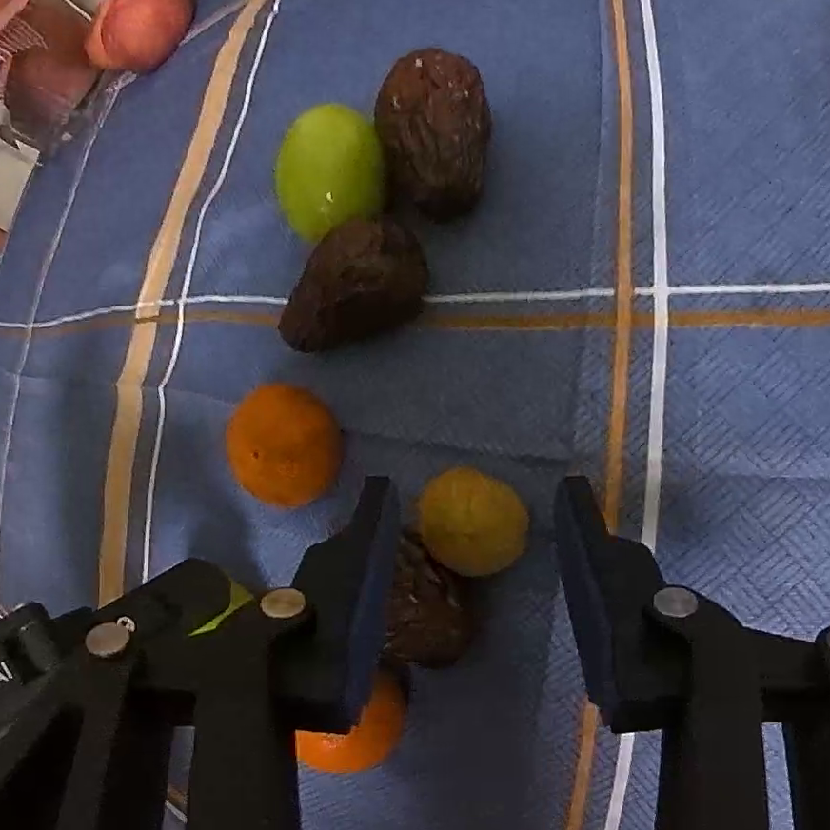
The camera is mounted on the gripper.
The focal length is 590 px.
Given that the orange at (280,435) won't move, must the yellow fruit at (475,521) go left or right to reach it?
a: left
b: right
a: left
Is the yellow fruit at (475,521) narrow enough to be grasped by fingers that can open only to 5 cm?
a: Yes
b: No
a: Yes
